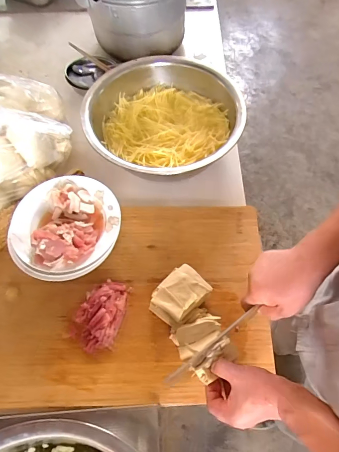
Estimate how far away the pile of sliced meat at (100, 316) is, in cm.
58.0
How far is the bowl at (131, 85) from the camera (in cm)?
75.8
